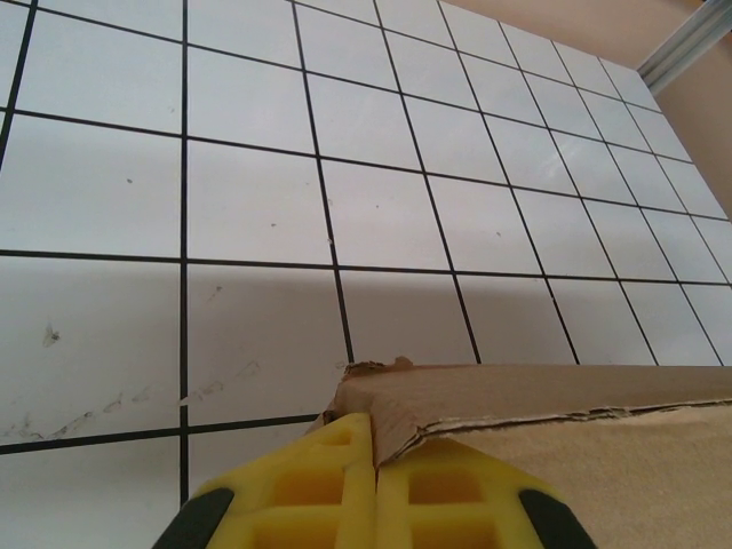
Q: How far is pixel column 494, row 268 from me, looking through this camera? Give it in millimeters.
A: about 380 millimeters
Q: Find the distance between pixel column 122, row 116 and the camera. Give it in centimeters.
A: about 30.5 centimeters
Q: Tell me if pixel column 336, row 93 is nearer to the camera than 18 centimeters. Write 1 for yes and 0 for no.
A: 0
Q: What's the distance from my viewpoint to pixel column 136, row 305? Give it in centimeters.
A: about 25.1 centimeters
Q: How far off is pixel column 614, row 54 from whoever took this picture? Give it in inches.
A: about 28.5 inches
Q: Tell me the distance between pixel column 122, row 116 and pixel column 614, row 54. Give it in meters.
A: about 0.751 meters
